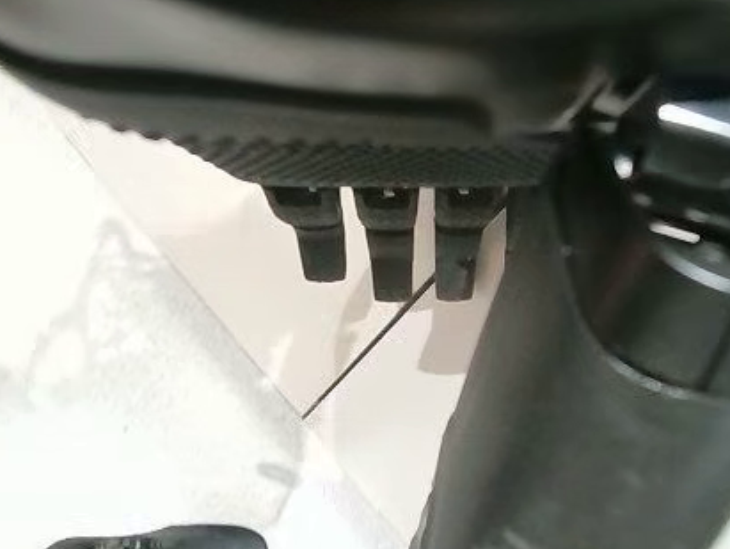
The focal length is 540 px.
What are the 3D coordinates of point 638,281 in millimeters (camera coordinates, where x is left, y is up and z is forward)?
(-22, 0, 40)

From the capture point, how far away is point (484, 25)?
41mm

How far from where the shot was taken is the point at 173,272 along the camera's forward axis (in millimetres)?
578

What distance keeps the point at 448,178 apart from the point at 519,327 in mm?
23

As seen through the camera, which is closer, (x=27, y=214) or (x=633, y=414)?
(x=633, y=414)

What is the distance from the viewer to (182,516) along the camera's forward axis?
565mm

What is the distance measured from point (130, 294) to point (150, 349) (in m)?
0.058

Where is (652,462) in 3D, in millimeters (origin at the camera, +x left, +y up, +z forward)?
(-24, -16, 41)

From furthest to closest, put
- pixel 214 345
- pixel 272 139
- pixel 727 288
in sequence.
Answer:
pixel 214 345
pixel 272 139
pixel 727 288

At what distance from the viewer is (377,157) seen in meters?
0.066

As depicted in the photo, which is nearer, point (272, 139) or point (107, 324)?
point (272, 139)

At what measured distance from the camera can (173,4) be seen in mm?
45

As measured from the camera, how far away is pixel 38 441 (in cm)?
58.1

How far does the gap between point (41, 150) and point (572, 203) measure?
2.182 ft

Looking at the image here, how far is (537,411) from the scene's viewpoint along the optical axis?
0.047 metres

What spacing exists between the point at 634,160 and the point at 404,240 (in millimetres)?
103

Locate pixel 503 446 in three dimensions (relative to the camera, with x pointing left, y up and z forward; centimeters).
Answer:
(-1.3, -1.7, 5.0)

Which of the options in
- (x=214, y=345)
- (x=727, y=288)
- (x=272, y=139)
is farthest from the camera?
(x=214, y=345)

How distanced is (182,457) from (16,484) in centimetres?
15.4

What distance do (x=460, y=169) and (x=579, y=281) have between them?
0.024 meters

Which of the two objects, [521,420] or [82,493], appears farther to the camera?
[82,493]

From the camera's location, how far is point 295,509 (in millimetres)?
553

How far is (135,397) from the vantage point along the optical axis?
0.583 metres
